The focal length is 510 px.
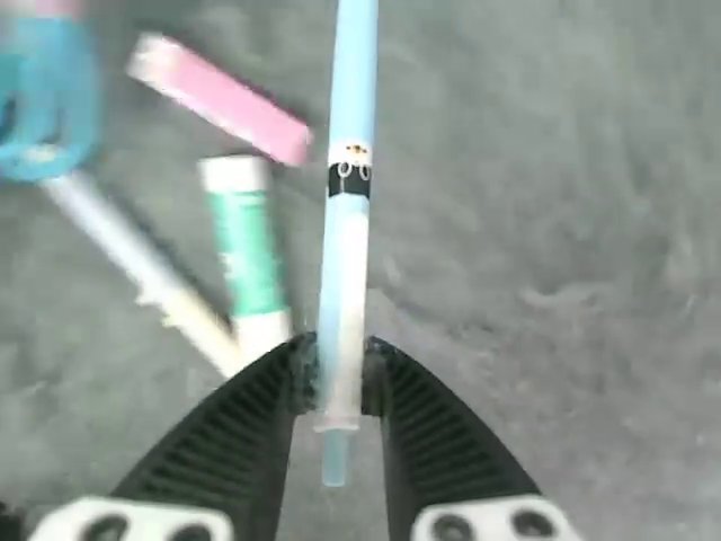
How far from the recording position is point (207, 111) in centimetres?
18.9

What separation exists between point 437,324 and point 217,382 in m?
0.100

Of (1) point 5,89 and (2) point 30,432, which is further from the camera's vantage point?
(2) point 30,432

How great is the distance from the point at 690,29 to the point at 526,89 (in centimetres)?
6.6

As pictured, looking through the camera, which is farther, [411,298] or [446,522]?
[411,298]

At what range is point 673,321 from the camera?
0.731 feet

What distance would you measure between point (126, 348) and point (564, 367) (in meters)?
0.192

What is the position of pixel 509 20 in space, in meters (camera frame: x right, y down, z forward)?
(0.051, -0.093, 0.189)

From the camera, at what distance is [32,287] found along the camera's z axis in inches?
8.33

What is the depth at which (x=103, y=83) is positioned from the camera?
19.1 cm

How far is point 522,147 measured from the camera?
20.1cm

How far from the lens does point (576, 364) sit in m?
0.227

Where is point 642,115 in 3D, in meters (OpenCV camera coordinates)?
(0.107, -0.061, 0.200)

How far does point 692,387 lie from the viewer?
0.759 ft

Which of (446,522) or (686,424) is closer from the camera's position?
(446,522)

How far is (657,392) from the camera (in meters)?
0.231

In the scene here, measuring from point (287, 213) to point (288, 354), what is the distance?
96mm

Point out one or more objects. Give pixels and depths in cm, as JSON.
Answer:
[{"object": "glue stick", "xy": [249, 255], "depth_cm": 19.6}, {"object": "light blue pen", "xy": [350, 192], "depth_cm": 13.1}, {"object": "pink eraser", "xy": [221, 99], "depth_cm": 18.8}, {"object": "white pen", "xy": [134, 255], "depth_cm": 20.3}]
